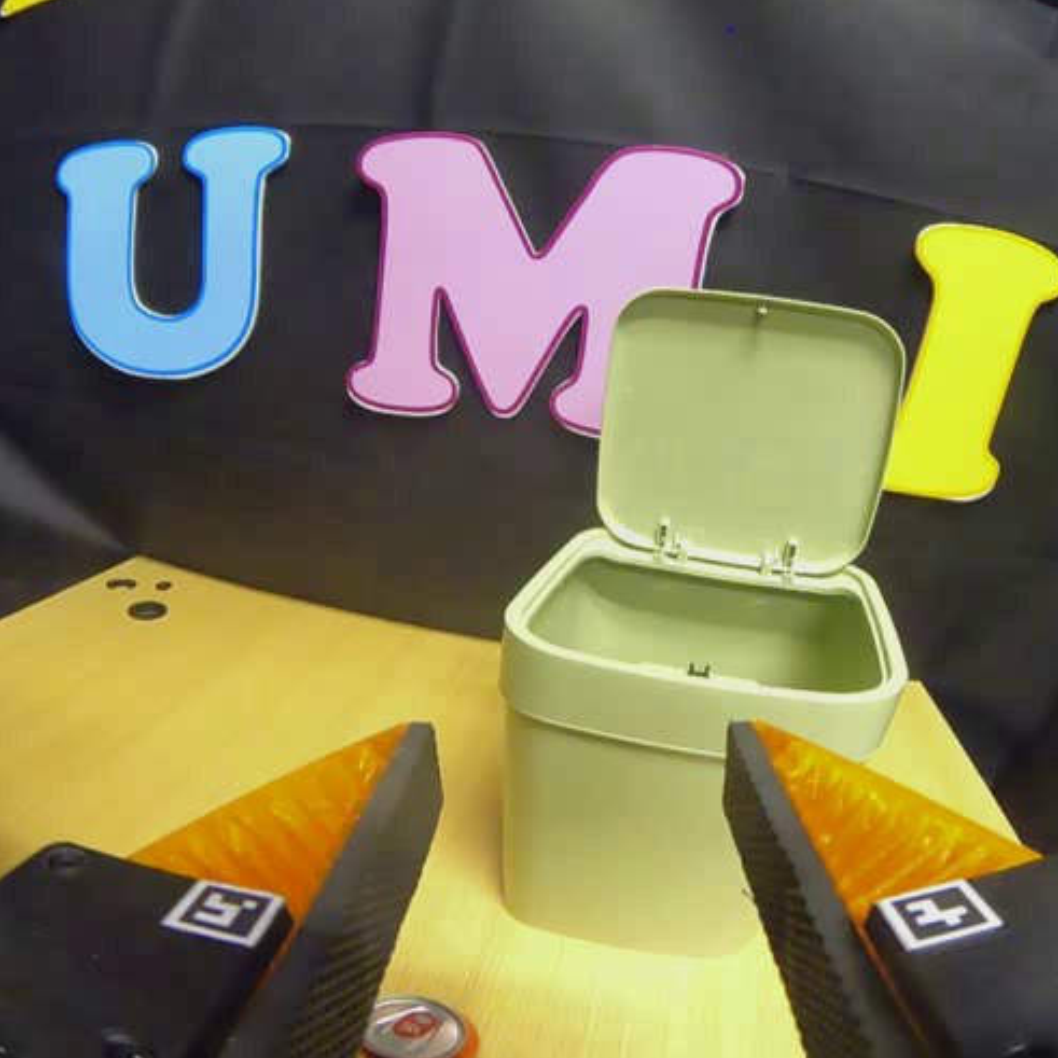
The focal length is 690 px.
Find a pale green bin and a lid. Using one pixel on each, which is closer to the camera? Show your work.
Pale green bin: pixel (694, 621), depth: about 50.2 cm
Lid: pixel (750, 380), depth: about 44.5 cm
Compare the depths: 44.5 < 50.2
Closer to the camera: lid
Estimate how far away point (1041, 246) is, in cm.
52.4
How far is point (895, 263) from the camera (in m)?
0.562
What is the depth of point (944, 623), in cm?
68.8
